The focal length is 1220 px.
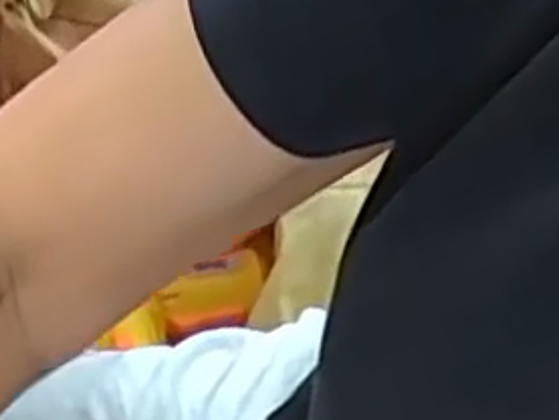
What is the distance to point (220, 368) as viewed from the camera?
575 mm

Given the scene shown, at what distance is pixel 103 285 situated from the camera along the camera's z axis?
33.8 centimetres

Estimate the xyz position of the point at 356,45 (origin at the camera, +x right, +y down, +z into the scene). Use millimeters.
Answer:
(17, -38, 282)

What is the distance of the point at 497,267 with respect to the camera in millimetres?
260

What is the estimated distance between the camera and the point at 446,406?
0.919ft

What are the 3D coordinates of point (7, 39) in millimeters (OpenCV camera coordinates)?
(-203, -127, 892)

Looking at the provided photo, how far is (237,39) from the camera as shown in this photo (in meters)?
0.29

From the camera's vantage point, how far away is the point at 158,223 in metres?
0.32

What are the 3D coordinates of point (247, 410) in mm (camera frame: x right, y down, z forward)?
(-15, 88, 544)

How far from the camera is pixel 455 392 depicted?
0.28 metres

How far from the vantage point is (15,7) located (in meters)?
0.87

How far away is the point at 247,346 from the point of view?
0.58 m
